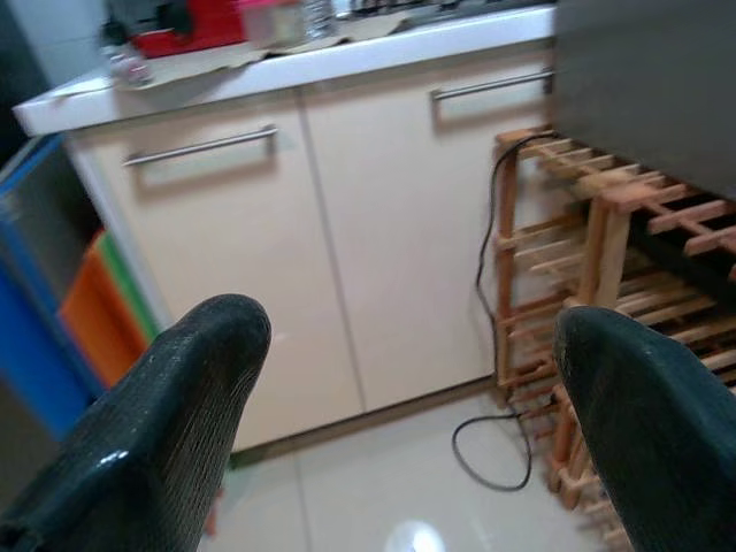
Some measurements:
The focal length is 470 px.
**how far away is the surface at (389,419) from the camera in this shot
Measure in cm.**
Approx. 105.2 cm.

**What is the direct line distance between the surface at (629,382) and the surface at (435,288) in cm?**
Approx. 79.1 cm.

**Which is the more distant of the surface at (629,382) and the surface at (557,460)?**
The surface at (557,460).

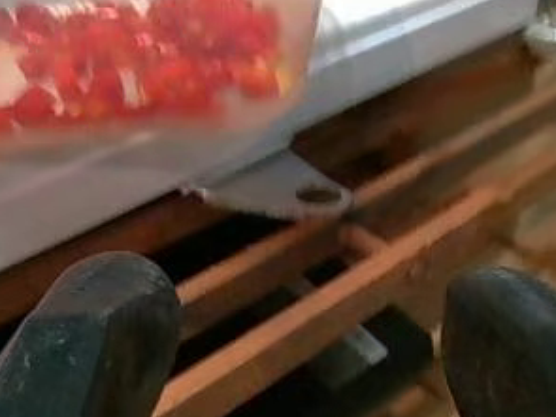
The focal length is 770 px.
**how far away is the surface at (517,400) from the camera in this shot
Measure in cm.**
Approx. 8.1 cm.

**What is the direct line distance between the surface at (530,389) and the surface at (336,283) in cm?**
Approx. 14.4 cm.

**Which is the more distant of the surface at (276,253) and the surface at (321,34)?**
The surface at (321,34).

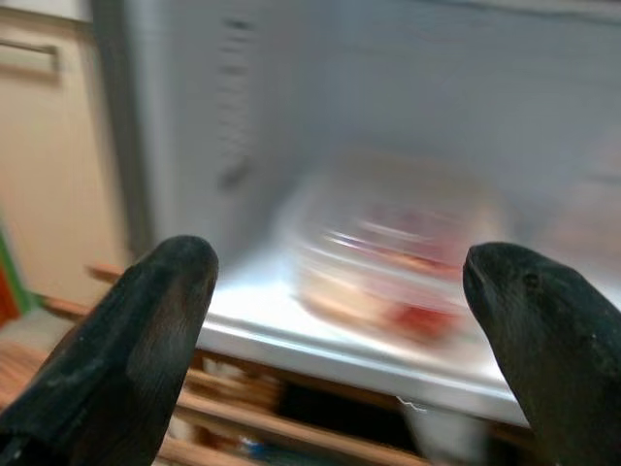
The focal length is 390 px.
**how far away is the surface at (160,203) from the camera in this shot
Measure in cm.**
Approx. 23.7 cm.

**What is the direct line distance between the surface at (235,21) and the surface at (536,292) in cm?**
Approx. 27.8 cm.

**Which is the more distant of the surface at (400,357) and the surface at (536,292)?**
The surface at (400,357).

